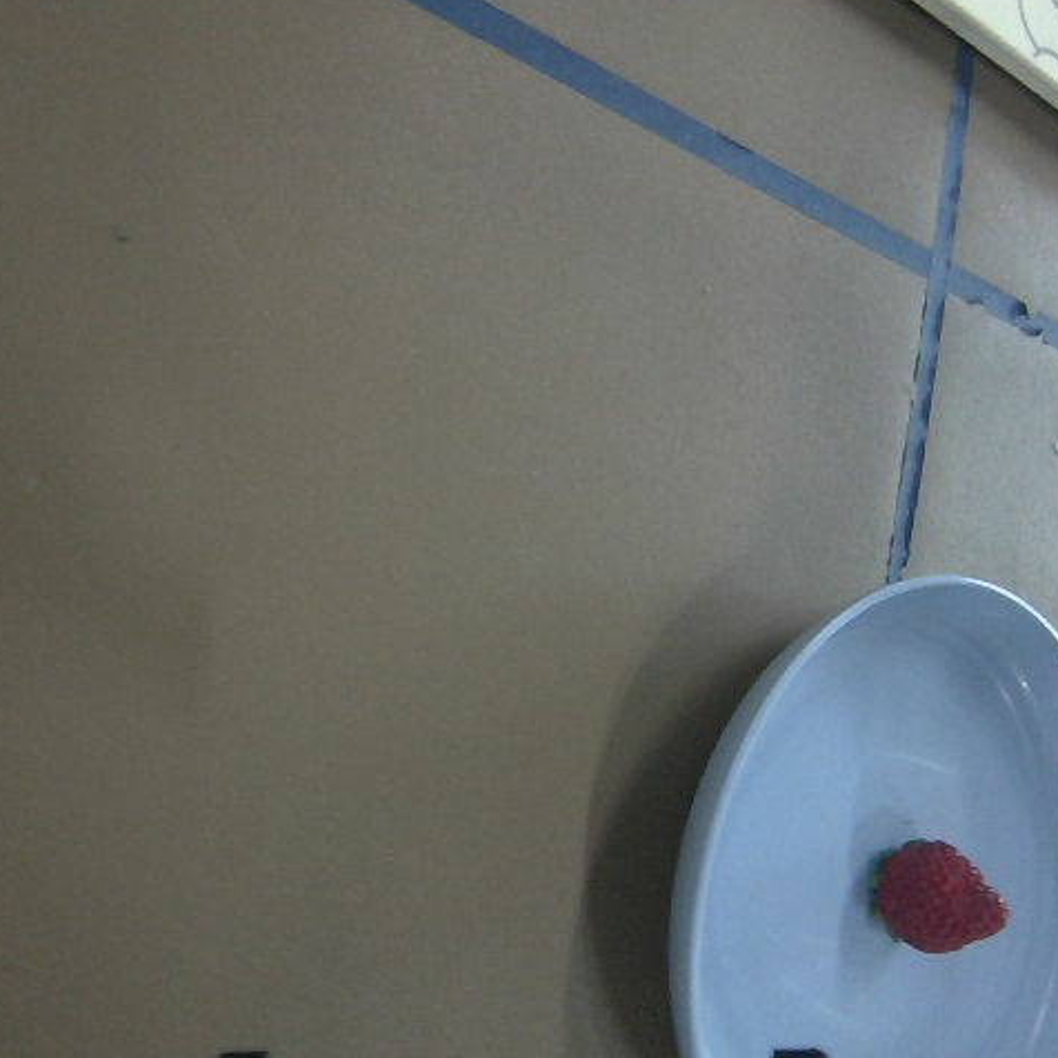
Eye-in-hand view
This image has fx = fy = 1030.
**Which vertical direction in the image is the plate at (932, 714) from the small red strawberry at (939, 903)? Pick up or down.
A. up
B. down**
A. up

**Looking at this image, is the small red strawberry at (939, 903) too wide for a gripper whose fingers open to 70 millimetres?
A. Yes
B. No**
B. No

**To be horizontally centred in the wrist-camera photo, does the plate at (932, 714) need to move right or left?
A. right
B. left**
B. left

